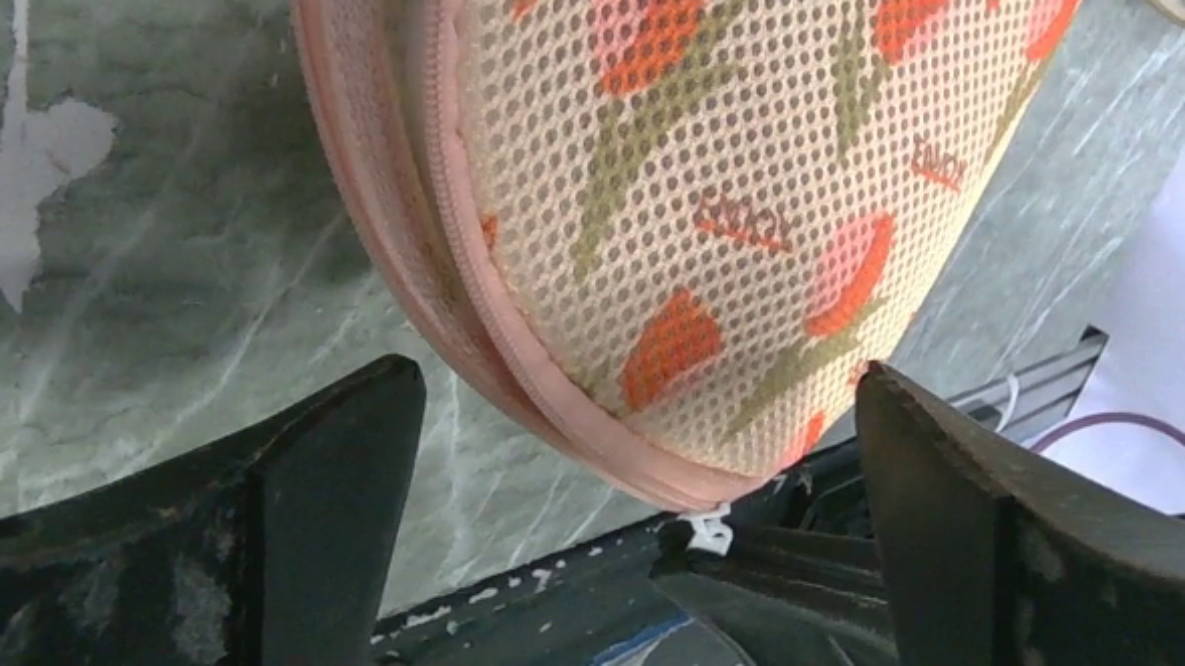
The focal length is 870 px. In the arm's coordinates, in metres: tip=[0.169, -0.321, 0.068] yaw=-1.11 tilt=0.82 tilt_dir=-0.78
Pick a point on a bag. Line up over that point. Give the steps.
Bag: at (676, 71)
Spot straight below the gripper: (636, 374)
Error right in the image ≈ 0.010 m
Error up in the image ≈ 0.052 m
Image right, in the arm's axes = (cos(yaw), sin(yaw)) = (cos(-1.11), sin(-1.11)) = (0.445, -0.896)
Image up, in the arm's axes = (-sin(yaw), cos(yaw)) = (0.896, 0.445)
Move = error right × image right + error up × image up = 0.010 × (0.445, -0.896) + 0.052 × (0.896, 0.445) = (0.051, 0.014) m
Goal = tip + move = (0.169, -0.321) + (0.051, 0.014) = (0.220, -0.307) m
Length of the move = √(0.051² + 0.014²) = 0.053 m
Lined up before moving (within 0.02 m)? 0.053 ≥ 0.02, so no
